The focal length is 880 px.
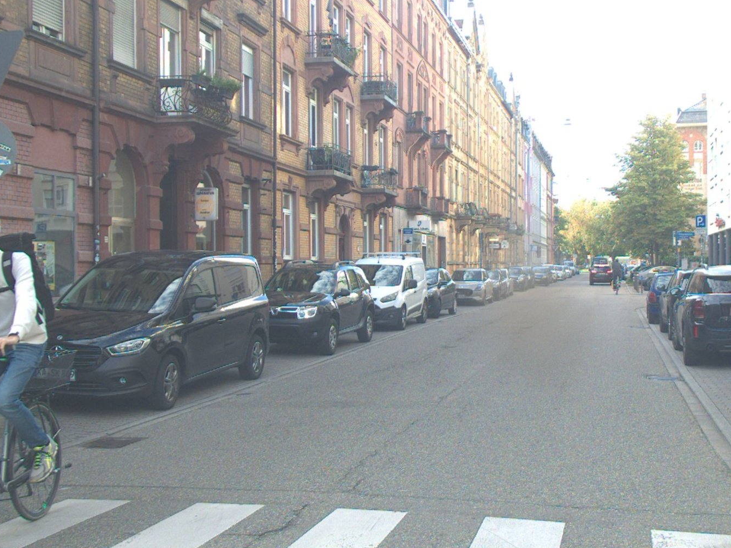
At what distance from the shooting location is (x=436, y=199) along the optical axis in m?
50.4

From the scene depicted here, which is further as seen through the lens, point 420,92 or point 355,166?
point 420,92

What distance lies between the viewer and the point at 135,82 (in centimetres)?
1884

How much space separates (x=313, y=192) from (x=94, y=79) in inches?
490

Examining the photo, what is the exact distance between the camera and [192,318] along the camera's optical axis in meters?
11.1

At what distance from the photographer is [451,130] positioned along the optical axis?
55.8 meters

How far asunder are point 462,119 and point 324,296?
45016mm

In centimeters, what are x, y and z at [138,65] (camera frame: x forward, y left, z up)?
(1931, 486, 426)

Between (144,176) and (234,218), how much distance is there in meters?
4.62

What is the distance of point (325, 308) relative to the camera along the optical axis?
1609 cm

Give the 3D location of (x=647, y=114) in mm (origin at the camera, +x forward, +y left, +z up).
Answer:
(66144, -21579, 11627)

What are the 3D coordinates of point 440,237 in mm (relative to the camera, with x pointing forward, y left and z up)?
(52991, -4531, 2110)

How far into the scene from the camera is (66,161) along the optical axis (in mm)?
16908

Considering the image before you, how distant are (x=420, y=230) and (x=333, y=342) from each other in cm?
2715

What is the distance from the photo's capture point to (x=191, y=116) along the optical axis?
757 inches

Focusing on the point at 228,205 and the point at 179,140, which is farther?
the point at 228,205

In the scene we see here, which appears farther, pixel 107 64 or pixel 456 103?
pixel 456 103

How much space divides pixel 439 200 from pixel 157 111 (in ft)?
99.8

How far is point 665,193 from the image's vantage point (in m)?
67.4

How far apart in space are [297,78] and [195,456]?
22.2 m

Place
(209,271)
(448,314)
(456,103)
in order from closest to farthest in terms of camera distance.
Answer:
(209,271) → (448,314) → (456,103)

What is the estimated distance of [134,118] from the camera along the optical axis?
18711mm

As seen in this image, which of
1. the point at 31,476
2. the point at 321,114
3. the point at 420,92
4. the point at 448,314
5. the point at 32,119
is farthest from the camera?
the point at 420,92
